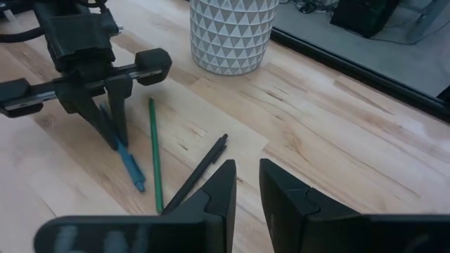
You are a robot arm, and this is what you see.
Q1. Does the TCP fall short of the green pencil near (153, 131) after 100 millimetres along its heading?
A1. yes

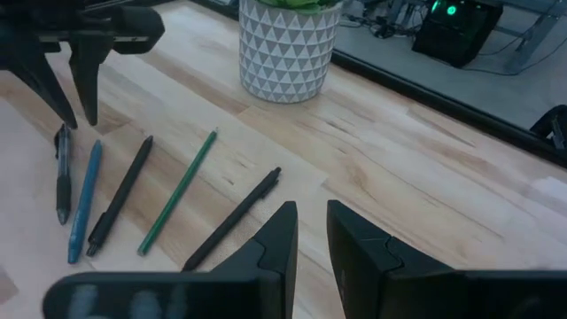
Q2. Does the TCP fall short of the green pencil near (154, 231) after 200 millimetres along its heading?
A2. no

